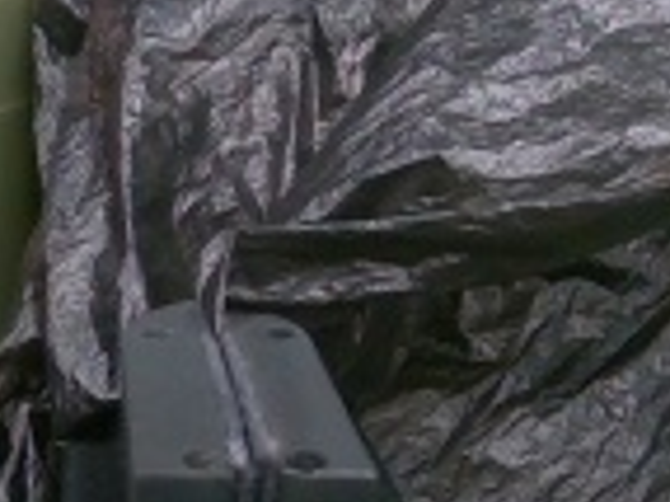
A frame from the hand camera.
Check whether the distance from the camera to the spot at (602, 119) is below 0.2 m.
yes
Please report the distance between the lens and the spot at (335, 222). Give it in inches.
About 5.4 in from the camera.
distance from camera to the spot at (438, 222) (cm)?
About 13.6 cm.
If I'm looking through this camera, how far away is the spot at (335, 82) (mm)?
I'd estimate 171 mm.
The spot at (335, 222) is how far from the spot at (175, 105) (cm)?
About 4.3 cm, straight-line.
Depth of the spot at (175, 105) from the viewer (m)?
About 0.164 m.
